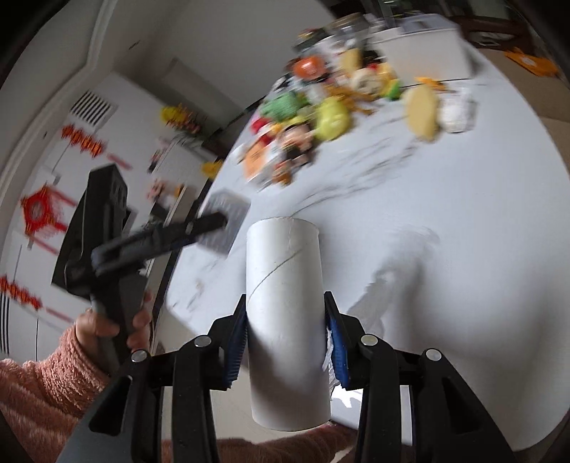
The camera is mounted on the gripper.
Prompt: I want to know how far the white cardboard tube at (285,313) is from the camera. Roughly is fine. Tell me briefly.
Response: The depth is 9 cm.

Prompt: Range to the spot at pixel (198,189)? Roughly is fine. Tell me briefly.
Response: 271 cm, roughly.

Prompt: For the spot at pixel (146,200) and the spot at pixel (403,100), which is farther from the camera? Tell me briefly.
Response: The spot at pixel (146,200), I'd say.

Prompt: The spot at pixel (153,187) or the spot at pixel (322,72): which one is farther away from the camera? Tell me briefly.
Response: Farther: the spot at pixel (153,187)

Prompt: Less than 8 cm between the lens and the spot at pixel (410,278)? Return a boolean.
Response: False

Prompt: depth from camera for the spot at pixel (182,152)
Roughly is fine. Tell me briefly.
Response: Somewhere near 251 cm.

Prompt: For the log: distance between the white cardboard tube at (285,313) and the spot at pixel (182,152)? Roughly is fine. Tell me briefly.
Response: It's about 308 cm.

